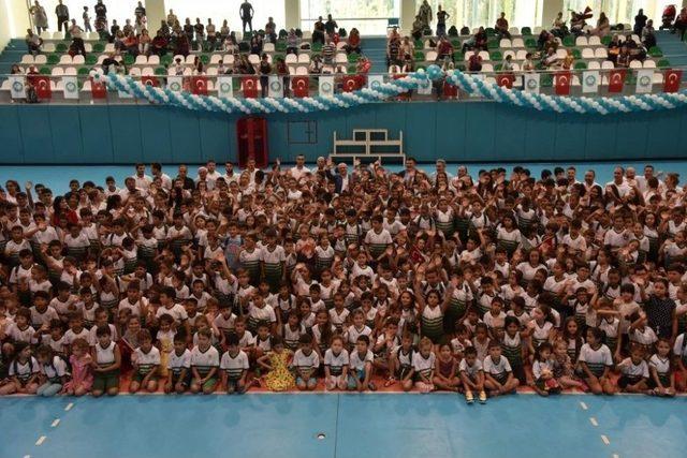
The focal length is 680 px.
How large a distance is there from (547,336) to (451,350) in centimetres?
137

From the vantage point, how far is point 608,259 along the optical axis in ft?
33.0

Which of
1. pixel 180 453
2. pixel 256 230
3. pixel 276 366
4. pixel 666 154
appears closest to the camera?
pixel 180 453

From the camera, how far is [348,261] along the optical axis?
10.6 metres

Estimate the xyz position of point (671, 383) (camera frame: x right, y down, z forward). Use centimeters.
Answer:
(429, 202, 884)

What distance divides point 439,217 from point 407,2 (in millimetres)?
17302

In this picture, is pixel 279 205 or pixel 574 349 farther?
pixel 279 205

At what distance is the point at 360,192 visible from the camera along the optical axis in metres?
12.7

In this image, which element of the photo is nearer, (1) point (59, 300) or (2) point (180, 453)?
(2) point (180, 453)

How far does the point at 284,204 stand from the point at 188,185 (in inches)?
95.9

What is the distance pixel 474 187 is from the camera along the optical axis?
13438 mm

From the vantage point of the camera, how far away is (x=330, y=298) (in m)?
9.92

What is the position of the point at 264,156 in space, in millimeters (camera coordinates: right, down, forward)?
(-2359, -2182, 20203)

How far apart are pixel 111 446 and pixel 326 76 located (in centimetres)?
1337

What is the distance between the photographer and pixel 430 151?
67.5 ft

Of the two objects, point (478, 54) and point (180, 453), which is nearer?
point (180, 453)

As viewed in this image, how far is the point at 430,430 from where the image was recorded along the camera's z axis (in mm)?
8242

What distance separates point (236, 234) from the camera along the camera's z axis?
11172mm

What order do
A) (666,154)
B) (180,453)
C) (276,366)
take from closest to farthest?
(180,453) < (276,366) < (666,154)

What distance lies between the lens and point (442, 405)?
344 inches

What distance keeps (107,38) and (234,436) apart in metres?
21.0

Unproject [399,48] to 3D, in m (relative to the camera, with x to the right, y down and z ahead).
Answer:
(1.79, -5.73, 21.47)

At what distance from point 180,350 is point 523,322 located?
4.67 meters
